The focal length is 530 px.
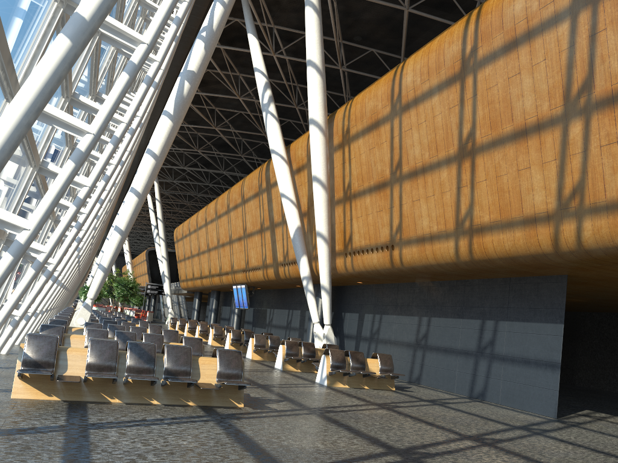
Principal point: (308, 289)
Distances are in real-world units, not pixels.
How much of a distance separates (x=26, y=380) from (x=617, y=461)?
26.8 ft

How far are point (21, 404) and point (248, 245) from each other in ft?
63.4

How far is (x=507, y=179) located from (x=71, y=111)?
307 inches

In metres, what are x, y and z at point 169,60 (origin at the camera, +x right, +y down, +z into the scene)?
(-2.87, -4.70, 10.92)

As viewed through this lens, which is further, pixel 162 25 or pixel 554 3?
pixel 554 3

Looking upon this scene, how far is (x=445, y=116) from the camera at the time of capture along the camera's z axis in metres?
11.6

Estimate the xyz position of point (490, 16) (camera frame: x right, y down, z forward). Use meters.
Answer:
(3.47, -5.20, 10.14)

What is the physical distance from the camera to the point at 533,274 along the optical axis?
11810 mm

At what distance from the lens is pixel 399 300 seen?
17000mm

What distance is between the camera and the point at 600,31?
8.15 m

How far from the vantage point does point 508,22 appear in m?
9.73

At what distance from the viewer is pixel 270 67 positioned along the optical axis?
34.1 metres

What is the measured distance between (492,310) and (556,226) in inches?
164

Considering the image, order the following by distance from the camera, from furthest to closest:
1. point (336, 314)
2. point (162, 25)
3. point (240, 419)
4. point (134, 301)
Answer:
point (134, 301)
point (336, 314)
point (240, 419)
point (162, 25)

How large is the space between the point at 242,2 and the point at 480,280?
14.5 meters

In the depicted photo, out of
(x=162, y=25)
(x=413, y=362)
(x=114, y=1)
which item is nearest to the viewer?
(x=114, y=1)

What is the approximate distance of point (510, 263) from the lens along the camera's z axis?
10774 mm

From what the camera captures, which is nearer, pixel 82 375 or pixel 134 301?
pixel 82 375

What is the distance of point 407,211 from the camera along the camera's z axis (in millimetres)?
13378

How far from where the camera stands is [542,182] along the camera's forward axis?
31.1ft

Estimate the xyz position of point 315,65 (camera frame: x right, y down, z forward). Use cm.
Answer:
(20, -660, 1567)

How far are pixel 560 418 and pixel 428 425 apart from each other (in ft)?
14.4

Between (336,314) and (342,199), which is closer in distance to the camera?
(342,199)
